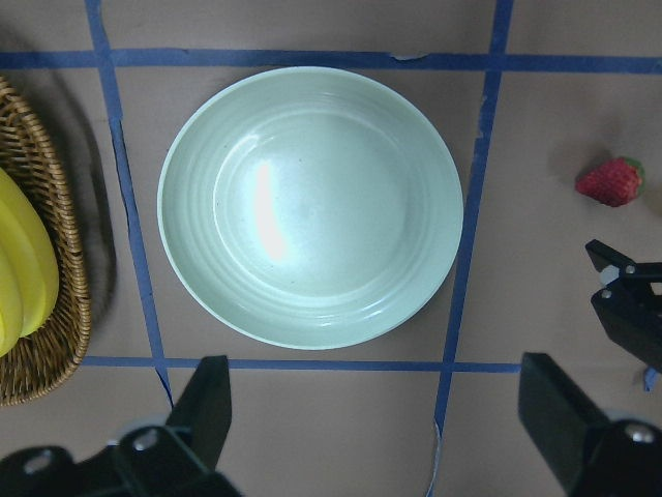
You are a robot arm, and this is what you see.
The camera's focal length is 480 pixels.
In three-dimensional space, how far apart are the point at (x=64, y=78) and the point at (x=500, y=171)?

28.1 cm

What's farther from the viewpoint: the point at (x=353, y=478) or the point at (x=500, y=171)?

the point at (x=353, y=478)

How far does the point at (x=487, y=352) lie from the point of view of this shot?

38.9 cm

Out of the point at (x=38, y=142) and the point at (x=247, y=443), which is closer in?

the point at (x=38, y=142)

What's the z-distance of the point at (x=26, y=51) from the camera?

28.9 cm

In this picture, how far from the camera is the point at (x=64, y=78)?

29.5 cm

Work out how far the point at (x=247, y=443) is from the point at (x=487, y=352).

22.8 cm

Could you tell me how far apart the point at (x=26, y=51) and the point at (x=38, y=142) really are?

6.1 cm

